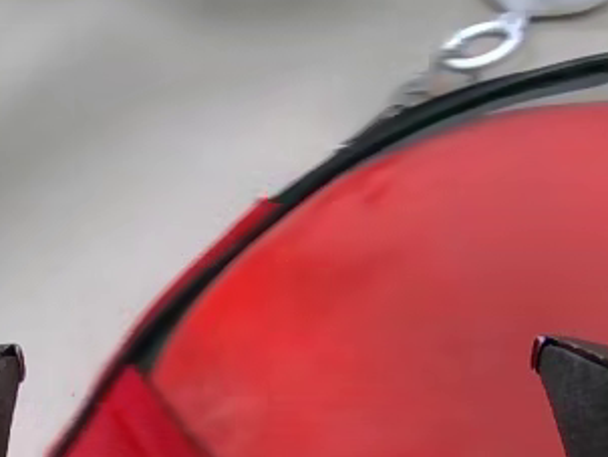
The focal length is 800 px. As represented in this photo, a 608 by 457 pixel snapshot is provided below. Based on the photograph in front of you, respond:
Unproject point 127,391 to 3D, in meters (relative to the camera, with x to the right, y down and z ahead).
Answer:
(-0.040, 0.037, 0.173)

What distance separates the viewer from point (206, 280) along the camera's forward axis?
19.5 centimetres

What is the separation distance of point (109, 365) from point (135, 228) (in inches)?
2.05

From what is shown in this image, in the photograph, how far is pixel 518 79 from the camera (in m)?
0.227

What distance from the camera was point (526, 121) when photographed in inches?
8.11

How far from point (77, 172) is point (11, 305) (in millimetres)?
52

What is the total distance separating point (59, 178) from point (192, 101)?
5.0 cm

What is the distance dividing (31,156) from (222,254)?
0.333ft

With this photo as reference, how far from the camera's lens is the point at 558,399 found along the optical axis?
0.104m

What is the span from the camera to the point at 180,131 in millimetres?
252

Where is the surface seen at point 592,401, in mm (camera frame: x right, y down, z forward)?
(33, 20, 95)

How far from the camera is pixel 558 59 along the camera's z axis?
0.236 meters

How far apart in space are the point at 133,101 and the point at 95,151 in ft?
0.078

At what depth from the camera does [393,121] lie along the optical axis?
22.8 centimetres

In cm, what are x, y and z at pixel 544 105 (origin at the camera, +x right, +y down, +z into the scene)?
(6.0, -3.0, 21.3)

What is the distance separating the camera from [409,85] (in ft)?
0.786

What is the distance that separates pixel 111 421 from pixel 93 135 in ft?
0.406

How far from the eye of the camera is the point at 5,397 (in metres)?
0.094
